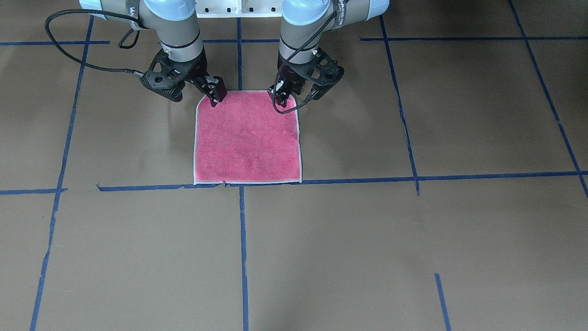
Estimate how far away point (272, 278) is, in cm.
75.4
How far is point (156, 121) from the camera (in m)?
0.89
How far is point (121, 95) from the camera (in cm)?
91.6
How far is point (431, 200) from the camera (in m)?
0.84
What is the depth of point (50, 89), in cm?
91.7
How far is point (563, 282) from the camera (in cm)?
77.8
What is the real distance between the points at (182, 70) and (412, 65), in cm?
61.9
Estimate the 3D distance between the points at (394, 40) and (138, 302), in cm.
88.6
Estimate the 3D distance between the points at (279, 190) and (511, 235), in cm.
51.1
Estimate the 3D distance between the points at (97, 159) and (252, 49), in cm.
46.4
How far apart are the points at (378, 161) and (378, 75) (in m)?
0.24
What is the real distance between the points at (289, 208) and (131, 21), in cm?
48.2
